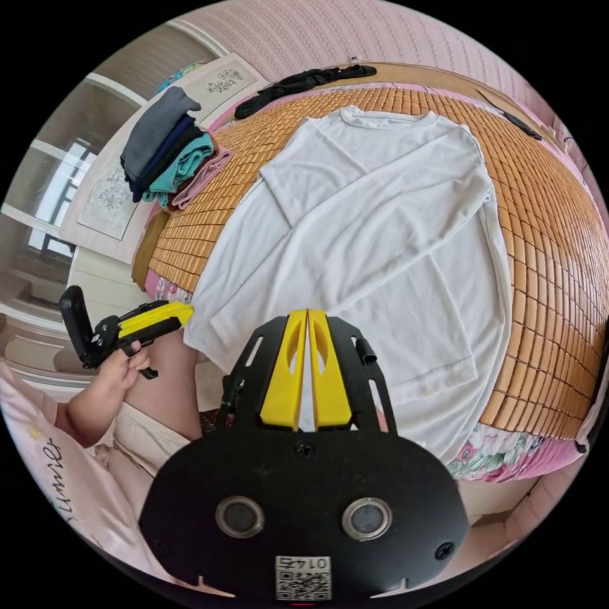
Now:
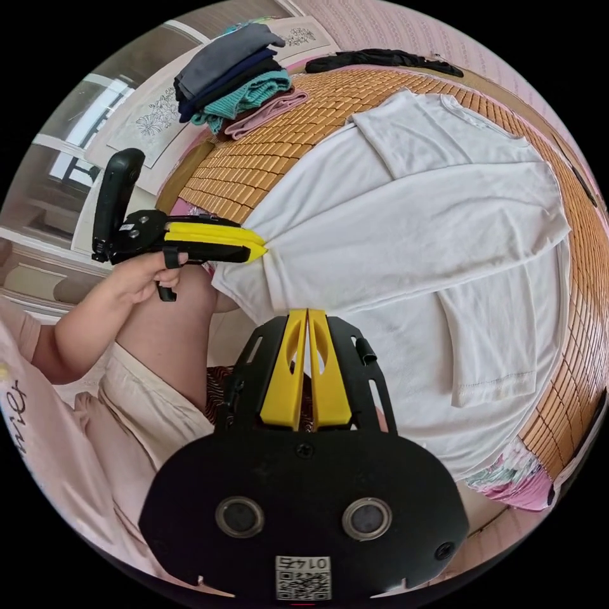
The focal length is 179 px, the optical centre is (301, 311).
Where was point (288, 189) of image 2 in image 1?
[220, 257]
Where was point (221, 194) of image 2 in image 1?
[178, 265]
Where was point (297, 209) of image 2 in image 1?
[227, 273]
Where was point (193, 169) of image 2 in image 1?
[156, 239]
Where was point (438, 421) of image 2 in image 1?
hidden
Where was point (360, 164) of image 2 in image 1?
[266, 219]
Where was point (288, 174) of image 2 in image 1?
[218, 242]
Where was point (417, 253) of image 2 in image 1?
[311, 288]
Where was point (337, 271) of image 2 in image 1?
[258, 319]
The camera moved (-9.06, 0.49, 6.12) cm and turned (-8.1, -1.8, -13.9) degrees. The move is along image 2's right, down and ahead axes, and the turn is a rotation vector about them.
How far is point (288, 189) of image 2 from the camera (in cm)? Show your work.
Same point in image 1: (220, 257)
Lens distortion: too large to triangulate
Depth: about 23.4 cm
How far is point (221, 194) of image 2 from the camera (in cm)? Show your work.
Same point in image 1: (178, 265)
Lens distortion: too large to triangulate
Depth: about 31.3 cm
